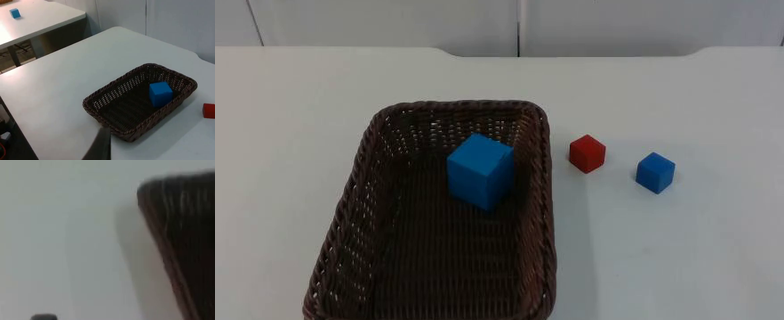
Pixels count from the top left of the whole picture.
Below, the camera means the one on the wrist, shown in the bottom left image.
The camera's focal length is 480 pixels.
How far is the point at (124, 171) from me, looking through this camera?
0.721 m.

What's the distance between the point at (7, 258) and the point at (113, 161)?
0.253 m.

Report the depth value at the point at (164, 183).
0.599 m.

